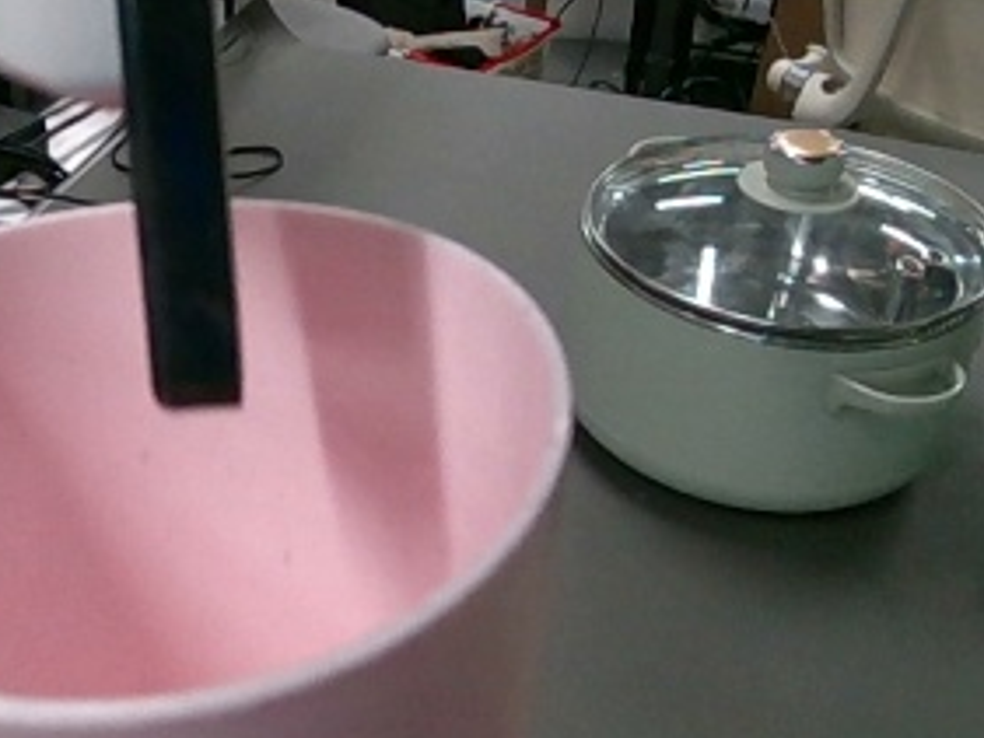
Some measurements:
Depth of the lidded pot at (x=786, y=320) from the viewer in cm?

Depth: 72.5 centimeters.

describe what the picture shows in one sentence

A pink open container sits in the foreground with a black gripper finger over it, next to a pale green pot with a glass lid on a dark gray table, with cables and clutter behind.

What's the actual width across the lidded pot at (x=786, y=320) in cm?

Around 22.2 centimeters, I'd say.

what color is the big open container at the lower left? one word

Pink

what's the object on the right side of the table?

It's a cooking pot with a clear glass lid.

